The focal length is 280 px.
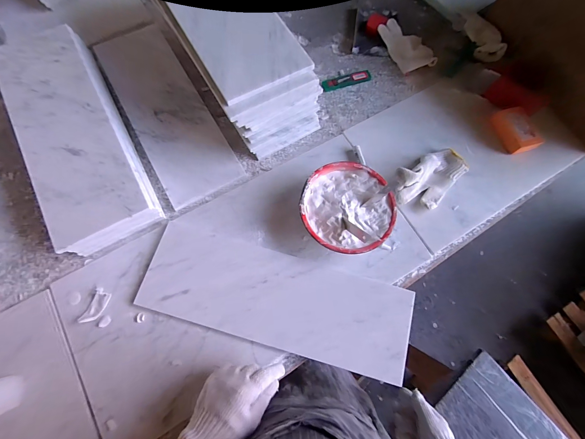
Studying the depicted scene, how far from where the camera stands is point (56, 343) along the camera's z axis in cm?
45.1

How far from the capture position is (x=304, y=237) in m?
0.52

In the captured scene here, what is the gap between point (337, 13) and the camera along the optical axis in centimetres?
71.3

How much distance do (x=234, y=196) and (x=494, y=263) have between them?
4.097ft

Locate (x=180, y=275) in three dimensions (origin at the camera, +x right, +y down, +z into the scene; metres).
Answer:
(-0.193, 0.097, 0.478)

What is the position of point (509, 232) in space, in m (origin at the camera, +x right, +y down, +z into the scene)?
(0.973, 0.059, 1.250)

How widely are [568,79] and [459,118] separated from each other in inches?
8.90

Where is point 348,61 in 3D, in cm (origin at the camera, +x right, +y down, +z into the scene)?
(13.6, -38.3, 67.5)

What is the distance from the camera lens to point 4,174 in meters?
0.55

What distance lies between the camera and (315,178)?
0.51 meters

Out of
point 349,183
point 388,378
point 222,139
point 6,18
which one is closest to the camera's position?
point 388,378

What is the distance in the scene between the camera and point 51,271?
0.50 m

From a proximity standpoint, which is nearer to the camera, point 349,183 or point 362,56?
point 349,183

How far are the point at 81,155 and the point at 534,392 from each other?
1558mm

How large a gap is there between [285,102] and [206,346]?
426 millimetres

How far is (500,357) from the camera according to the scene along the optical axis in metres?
1.17

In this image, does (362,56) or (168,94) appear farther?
(362,56)

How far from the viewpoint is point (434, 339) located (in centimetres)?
118.8

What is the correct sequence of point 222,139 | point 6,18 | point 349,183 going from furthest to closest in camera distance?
point 6,18 > point 222,139 > point 349,183

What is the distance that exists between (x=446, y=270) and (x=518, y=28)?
0.92m

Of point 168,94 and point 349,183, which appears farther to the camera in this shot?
point 168,94

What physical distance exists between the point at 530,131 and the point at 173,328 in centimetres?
79.4

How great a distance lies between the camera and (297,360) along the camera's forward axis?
0.47 metres
